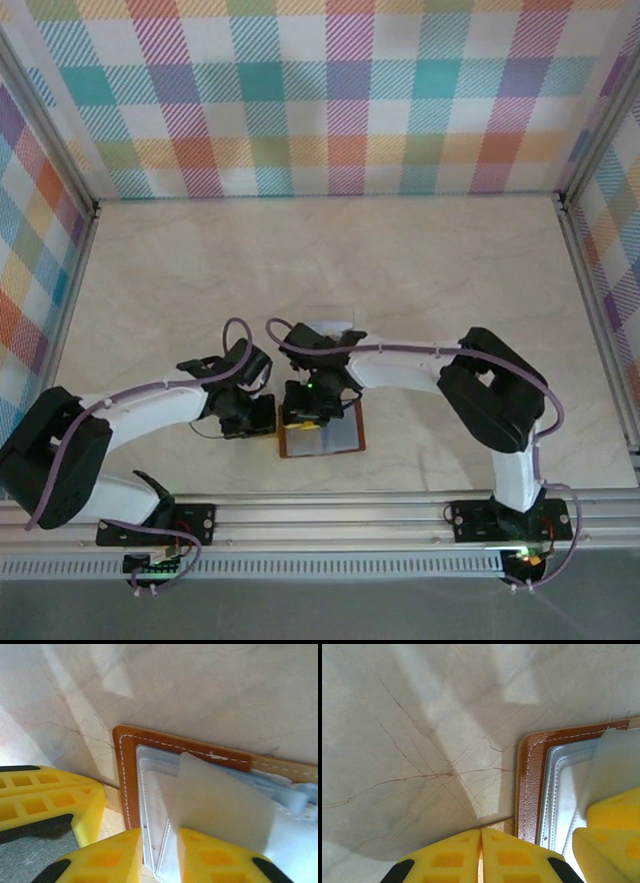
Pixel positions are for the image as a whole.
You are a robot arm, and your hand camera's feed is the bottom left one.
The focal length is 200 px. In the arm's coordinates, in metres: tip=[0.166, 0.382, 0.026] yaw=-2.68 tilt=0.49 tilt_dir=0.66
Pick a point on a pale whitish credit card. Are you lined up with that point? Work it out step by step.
Pale whitish credit card: at (223, 803)
Where the gripper would land: (165, 828)
Offset right in the image: about 0.024 m
Offset up in the image: about 0.027 m
Image right, in the arm's axes = (cos(yaw), sin(yaw)) = (cos(-2.68), sin(-2.68)) = (-0.895, -0.445)
Image up, in the arm's axes = (-sin(yaw), cos(yaw)) = (0.445, -0.895)
Move = offset right * image right + offset up * image up = 0.024 * (-0.895, -0.445) + 0.027 * (0.445, -0.895) = (-0.009, -0.035) m
New position = tip + move = (0.166, 0.382) + (-0.009, -0.035) = (0.157, 0.347) m
Length of the move = sqrt((-0.009)^2 + (-0.035)^2) = 0.036 m
Lined up (within 0.02 m)? 0.036 >= 0.02, so no
